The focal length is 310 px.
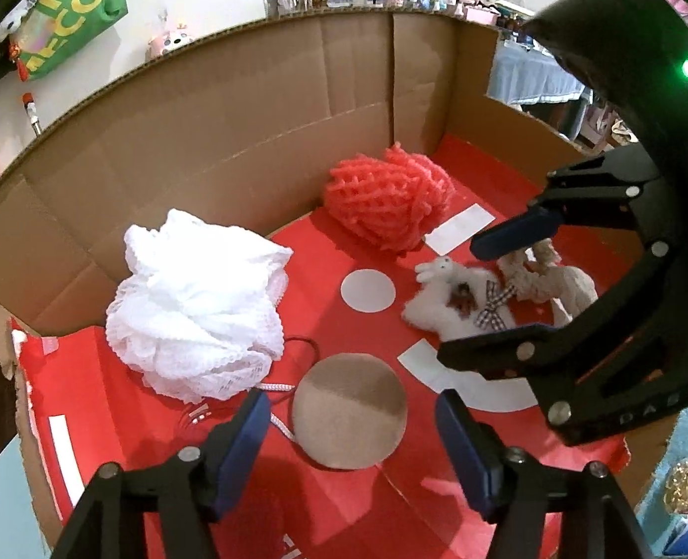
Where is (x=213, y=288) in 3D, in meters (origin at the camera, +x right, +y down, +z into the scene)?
(-0.053, 0.003, 0.116)

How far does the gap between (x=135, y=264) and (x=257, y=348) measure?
70 millimetres

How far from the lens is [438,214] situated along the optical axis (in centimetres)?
16.9

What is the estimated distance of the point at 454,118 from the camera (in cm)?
22.3

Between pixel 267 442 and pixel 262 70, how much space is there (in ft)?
0.606

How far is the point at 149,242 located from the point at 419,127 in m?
0.202

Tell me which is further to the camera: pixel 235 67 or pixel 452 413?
pixel 235 67

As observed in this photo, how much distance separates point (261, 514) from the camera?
9.8cm

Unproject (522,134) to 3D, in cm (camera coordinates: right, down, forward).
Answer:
(12.9, -11.2, 17.9)

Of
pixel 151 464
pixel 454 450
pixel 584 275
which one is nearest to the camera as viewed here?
pixel 454 450

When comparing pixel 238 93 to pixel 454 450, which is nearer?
pixel 454 450

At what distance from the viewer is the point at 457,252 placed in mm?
193

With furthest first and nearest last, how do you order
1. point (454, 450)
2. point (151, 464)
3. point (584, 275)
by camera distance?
1. point (584, 275)
2. point (151, 464)
3. point (454, 450)

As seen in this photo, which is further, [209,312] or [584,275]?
[584,275]

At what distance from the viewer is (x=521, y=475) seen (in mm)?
55

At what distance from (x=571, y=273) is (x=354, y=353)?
0.130 m

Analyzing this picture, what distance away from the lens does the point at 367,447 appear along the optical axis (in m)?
0.116

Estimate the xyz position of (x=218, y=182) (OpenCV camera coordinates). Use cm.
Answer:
(-7.0, -5.6, 15.6)

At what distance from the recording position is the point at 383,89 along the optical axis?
17.3cm

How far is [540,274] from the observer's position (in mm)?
153

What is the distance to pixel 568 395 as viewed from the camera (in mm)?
64

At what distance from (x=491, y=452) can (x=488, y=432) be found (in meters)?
0.011

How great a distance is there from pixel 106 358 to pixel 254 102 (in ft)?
0.553
